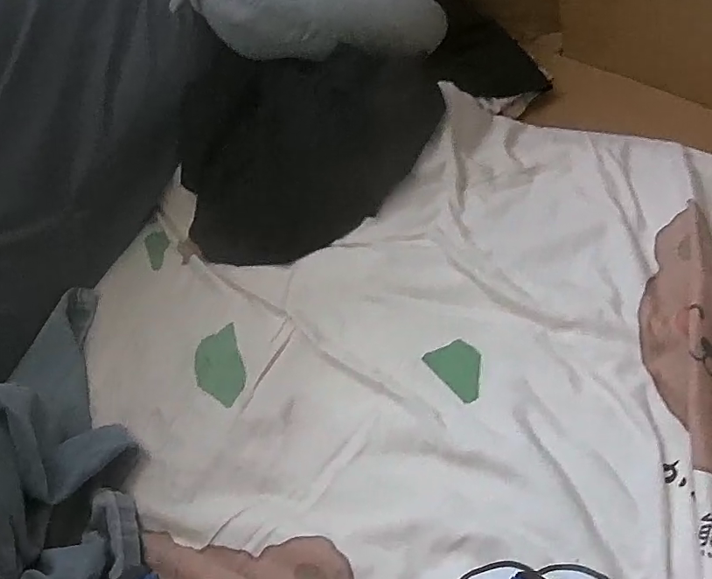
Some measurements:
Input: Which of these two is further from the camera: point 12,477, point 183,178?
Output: Point 183,178 is farther.
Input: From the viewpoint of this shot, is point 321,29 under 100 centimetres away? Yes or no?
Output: Yes
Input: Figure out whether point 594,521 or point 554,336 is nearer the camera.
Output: Point 594,521, I think.
